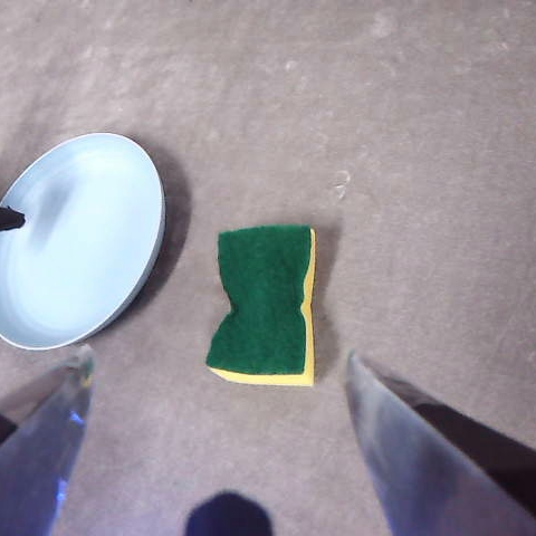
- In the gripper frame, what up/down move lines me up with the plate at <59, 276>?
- Down by 9.8 cm.
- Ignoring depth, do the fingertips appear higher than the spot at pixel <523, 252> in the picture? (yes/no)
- No.
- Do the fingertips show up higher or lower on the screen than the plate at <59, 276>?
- Lower.
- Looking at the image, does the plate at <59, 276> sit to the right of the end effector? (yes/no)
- No.
